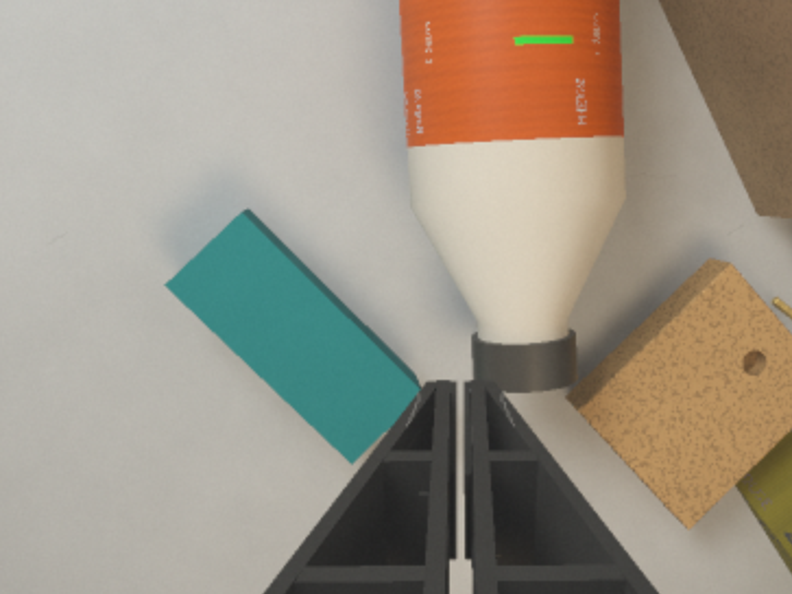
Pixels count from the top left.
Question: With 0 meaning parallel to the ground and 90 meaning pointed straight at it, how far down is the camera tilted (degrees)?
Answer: 81

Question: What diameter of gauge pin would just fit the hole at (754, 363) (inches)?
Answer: 0.3

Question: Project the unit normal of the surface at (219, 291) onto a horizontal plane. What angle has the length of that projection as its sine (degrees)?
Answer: 0

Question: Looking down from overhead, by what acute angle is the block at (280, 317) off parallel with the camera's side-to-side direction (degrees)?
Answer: 46

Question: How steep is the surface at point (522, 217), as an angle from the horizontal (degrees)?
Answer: 28

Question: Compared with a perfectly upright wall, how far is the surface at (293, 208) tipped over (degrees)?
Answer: 90

